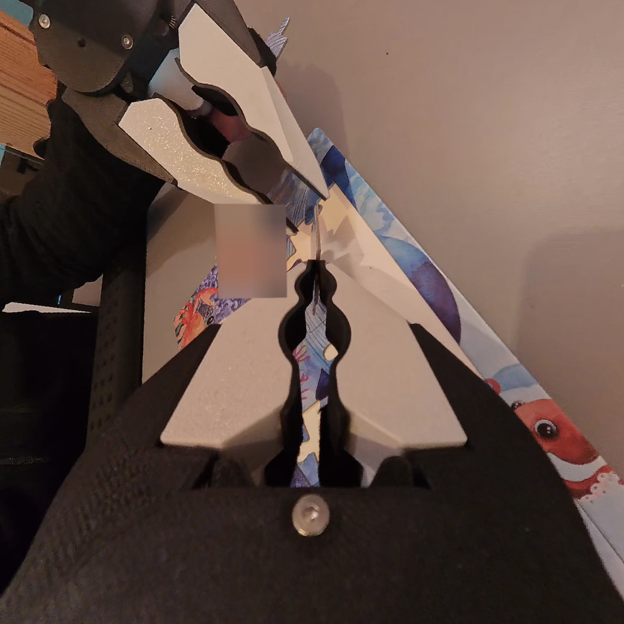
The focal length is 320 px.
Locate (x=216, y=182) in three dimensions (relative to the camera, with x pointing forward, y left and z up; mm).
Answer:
(157, 47, 65)

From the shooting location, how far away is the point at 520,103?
0.413 ft

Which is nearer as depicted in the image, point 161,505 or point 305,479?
point 161,505

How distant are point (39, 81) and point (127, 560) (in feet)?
2.883

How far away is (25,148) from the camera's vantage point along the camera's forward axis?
678 millimetres

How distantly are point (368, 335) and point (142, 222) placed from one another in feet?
1.316

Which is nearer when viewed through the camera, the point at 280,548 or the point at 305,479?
the point at 280,548

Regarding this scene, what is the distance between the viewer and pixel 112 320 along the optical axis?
0.378 metres

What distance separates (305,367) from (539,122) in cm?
15.6

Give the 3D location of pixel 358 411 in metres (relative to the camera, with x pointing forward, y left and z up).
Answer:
(0.071, -0.010, -0.021)

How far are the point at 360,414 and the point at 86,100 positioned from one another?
19.8 cm

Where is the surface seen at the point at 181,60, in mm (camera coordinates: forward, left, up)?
(145, 61, 119)

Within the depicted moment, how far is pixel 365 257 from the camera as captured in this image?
16.9 centimetres

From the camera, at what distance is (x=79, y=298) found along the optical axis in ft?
4.835

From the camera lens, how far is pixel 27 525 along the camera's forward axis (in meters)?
0.331

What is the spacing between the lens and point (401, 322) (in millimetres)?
96

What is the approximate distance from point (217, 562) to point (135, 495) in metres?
0.021

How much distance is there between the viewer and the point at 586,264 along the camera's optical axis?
106 millimetres

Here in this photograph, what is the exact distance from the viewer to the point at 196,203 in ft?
1.053
